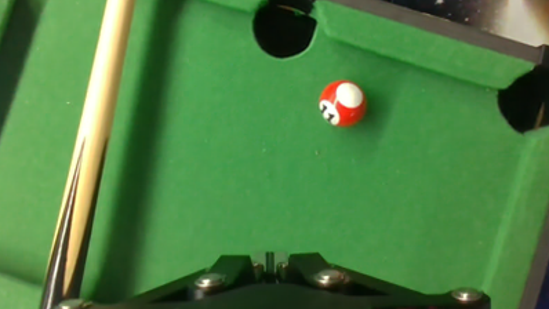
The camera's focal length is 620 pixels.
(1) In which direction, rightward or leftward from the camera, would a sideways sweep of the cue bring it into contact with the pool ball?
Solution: rightward
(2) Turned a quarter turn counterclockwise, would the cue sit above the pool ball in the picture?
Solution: no
